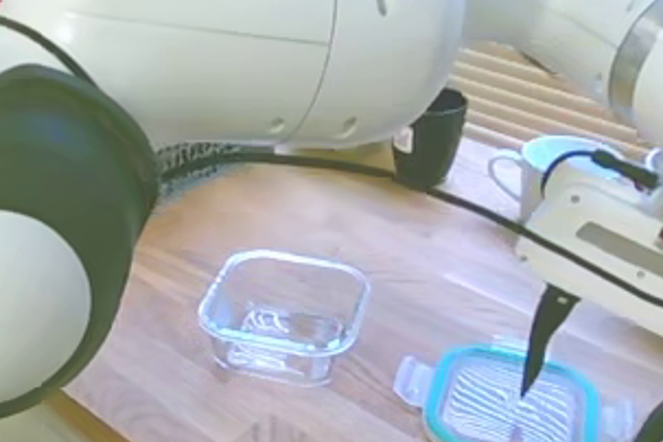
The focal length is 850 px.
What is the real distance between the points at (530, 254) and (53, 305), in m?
0.407
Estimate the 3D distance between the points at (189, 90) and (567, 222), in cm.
34.8
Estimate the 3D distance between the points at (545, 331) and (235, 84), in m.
0.384
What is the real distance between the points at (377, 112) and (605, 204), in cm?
28.0
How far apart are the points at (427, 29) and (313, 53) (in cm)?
4.8
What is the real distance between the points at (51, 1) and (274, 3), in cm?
7.7
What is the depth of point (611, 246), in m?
0.559
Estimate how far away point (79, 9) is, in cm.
28.6
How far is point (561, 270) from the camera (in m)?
0.575
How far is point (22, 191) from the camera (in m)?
0.250
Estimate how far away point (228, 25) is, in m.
0.298
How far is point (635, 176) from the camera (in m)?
0.549
